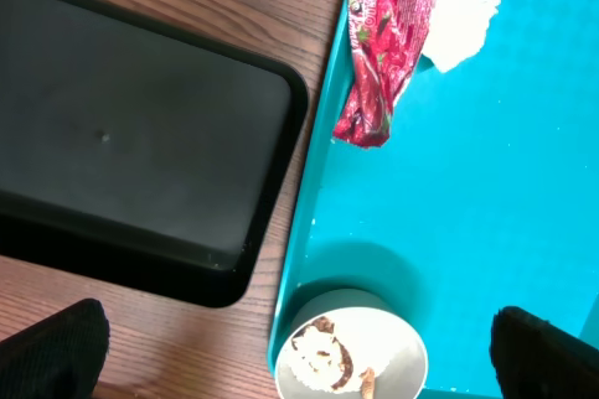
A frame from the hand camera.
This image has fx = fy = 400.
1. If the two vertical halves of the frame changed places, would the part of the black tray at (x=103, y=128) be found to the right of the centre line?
yes
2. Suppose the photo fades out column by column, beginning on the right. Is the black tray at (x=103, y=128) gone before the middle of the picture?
no
